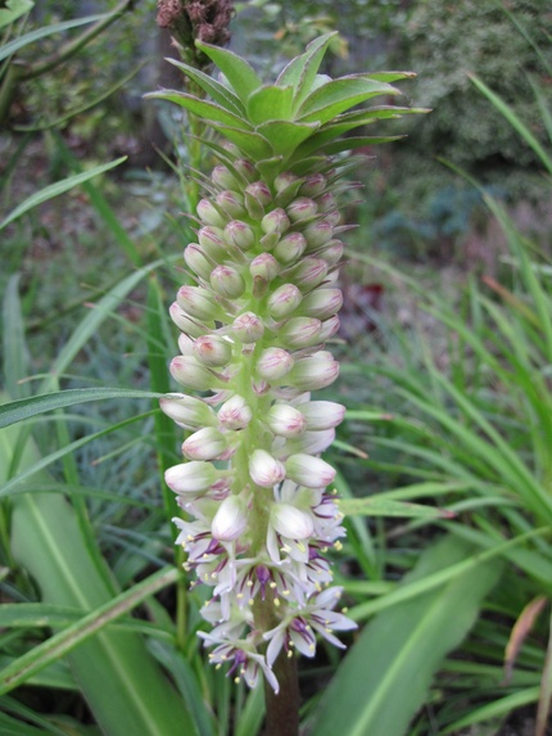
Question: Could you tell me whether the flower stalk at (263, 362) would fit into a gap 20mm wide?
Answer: No.

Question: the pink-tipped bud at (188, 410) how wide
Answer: 10mm.

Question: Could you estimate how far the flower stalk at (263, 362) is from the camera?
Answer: 297mm.

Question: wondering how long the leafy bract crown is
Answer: 77mm.

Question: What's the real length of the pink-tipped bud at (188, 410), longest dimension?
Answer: 19mm.

